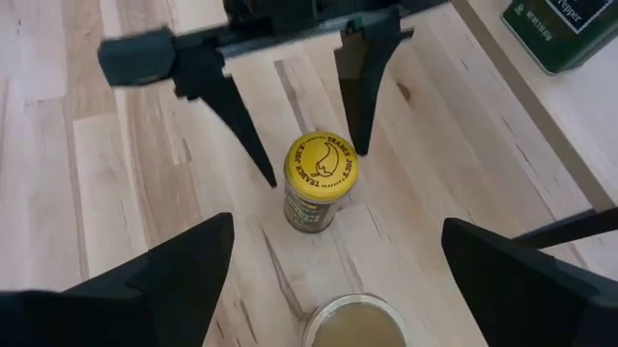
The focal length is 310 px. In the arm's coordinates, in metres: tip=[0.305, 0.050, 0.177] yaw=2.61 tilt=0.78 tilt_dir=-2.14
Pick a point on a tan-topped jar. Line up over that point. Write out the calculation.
Tan-topped jar: pixel (352, 326)
Where the gripper would land: (314, 281)
Error right in the image ≈ 0.015 m
Error up in the image ≈ -0.034 m
Image right, in the arm's axes = (cos(yaw), sin(yaw)) = (cos(2.61), sin(2.61)) = (-0.862, 0.507)
Image up, in the arm's axes = (-sin(yaw), cos(yaw)) = (-0.507, -0.862)
Move = error right · image right + error up · image up = 0.015 · (-0.862, 0.507) + (-0.034) · (-0.507, -0.862) = (0.004, 0.037) m
Target = tip + move = (0.305, 0.050) + (0.004, 0.037) = (0.309, 0.087) m
Distance to move = √(0.004² + 0.037²) = 0.037 m
Lined up to begin with (within 0.02 m)? 0.037 ≥ 0.02, so no
